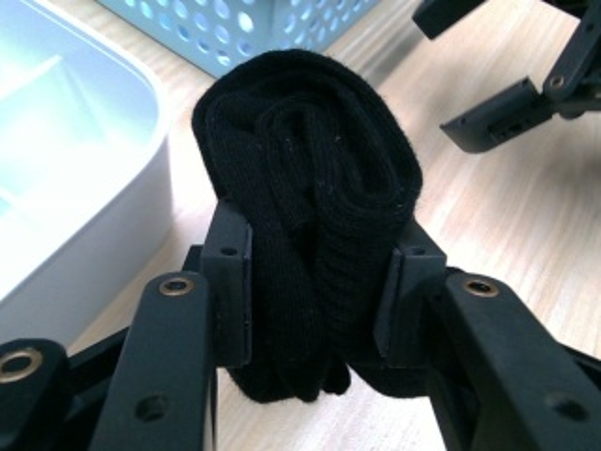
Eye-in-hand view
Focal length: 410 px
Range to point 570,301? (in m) 0.222 m
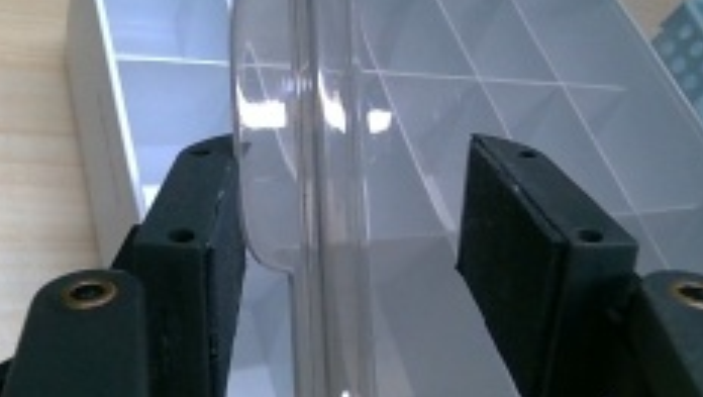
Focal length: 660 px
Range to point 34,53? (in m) 0.281 m
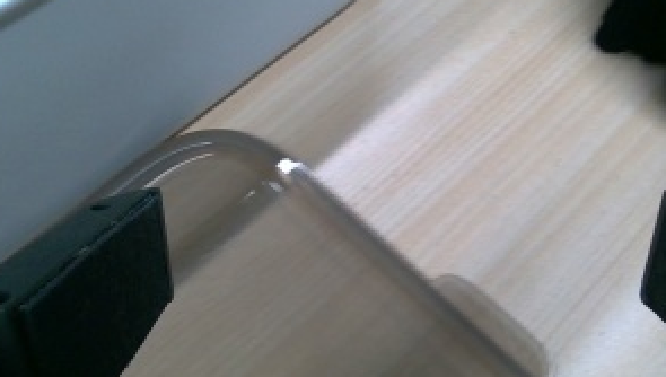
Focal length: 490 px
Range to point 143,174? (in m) 0.167 m
